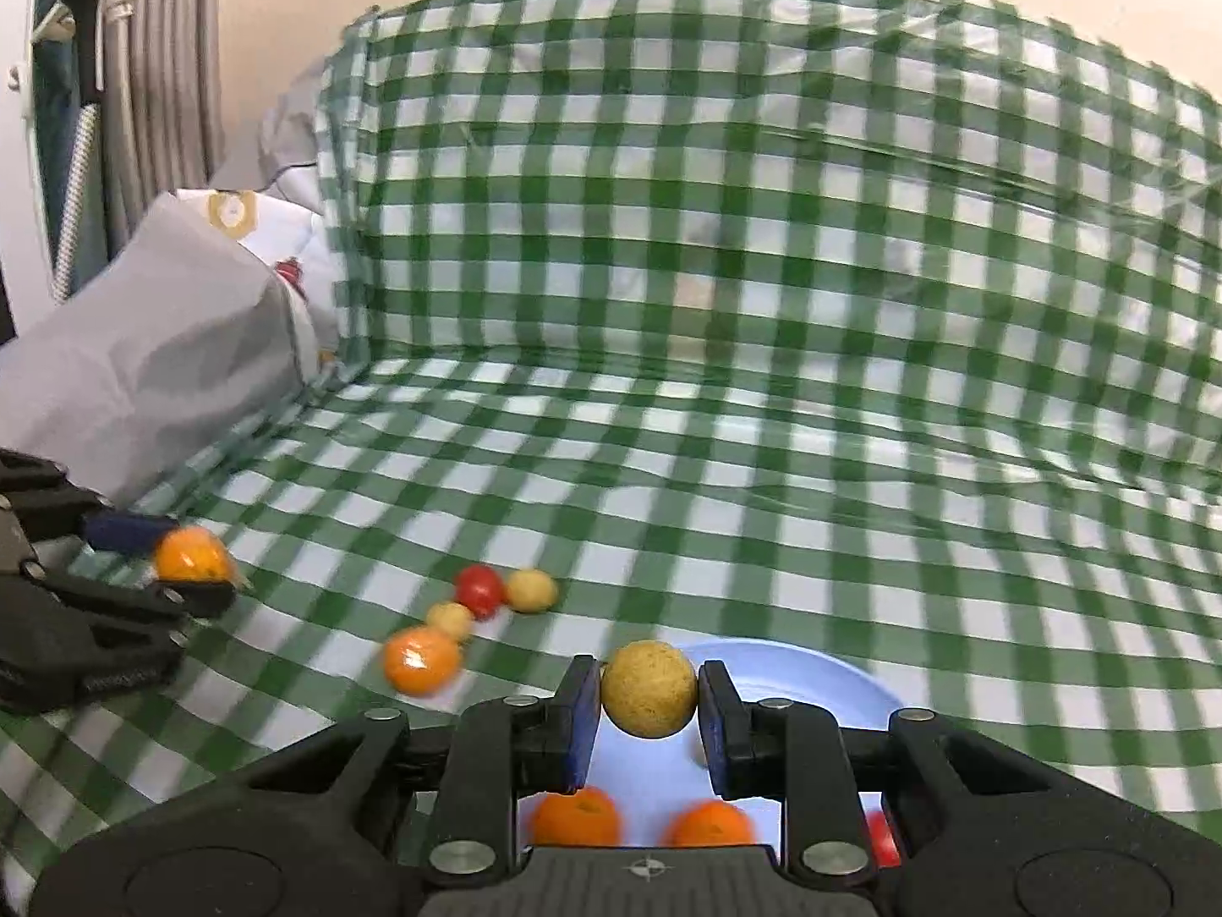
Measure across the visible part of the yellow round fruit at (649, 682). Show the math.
Actual size ≈ 2.3 cm
Edge pixels: (649, 639), (649, 739)
Size in the image = 739 - 639 = 100 px
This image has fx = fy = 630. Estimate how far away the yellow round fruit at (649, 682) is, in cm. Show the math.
Depth = focal length * actual size / size in the image = 630 * 2.3 / 100 = 14.5 cm
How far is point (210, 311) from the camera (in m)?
0.42
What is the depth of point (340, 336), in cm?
58.3
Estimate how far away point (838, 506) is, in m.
0.45
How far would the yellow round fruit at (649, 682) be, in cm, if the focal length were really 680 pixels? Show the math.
Depth = focal length * actual size / size in the image = 680 * 2.3 / 100 = 15.6 cm
